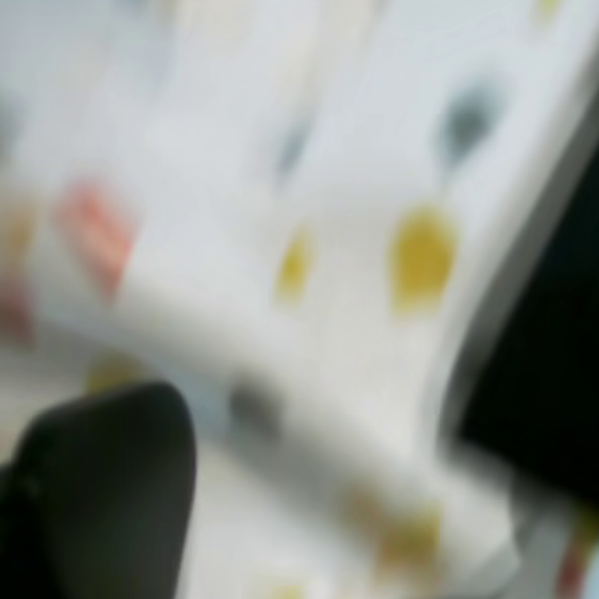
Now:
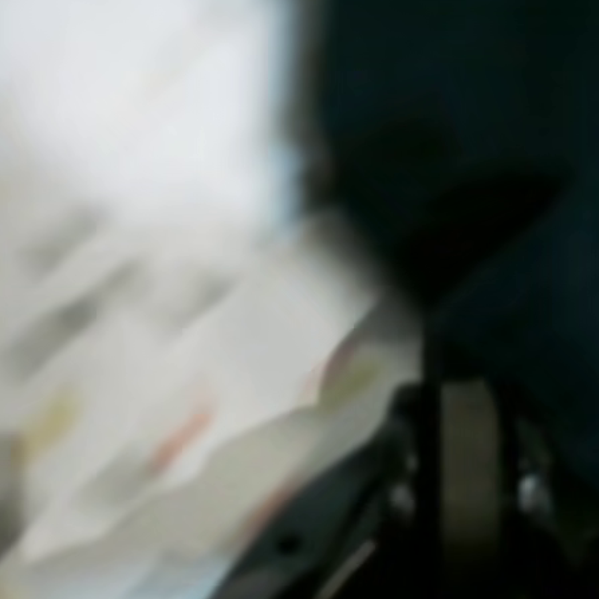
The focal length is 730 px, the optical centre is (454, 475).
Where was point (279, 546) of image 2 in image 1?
on the gripper
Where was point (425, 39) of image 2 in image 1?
out of view
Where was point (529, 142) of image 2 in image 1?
out of view
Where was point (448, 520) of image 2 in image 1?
moved
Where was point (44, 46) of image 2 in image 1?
out of view
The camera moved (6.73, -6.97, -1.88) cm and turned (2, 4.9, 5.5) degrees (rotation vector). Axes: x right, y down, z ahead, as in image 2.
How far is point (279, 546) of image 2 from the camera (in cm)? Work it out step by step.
Same point in image 1: it moves with the camera, so can't triangulate
Depth ≈ 8.7 cm
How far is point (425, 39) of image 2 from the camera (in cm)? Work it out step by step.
Same point in image 1: out of view, so can't triangulate
Depth ≈ 12.3 cm
